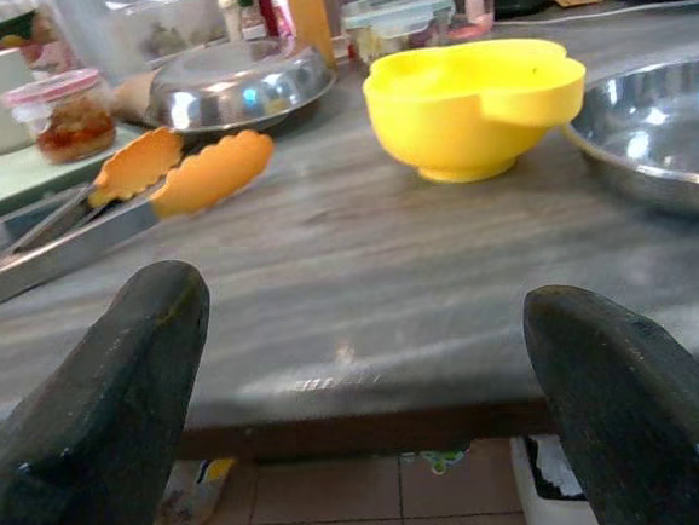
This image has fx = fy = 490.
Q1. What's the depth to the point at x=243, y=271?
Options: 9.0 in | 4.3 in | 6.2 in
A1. 9.0 in

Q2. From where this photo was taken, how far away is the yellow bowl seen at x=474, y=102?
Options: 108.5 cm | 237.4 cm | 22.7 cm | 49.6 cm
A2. 22.7 cm

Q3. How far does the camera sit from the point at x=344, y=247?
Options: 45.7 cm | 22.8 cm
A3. 22.8 cm

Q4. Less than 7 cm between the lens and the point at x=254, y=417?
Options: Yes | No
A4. No

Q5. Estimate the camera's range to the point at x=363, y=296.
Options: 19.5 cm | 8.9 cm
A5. 19.5 cm

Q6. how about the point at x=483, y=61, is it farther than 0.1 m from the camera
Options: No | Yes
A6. Yes

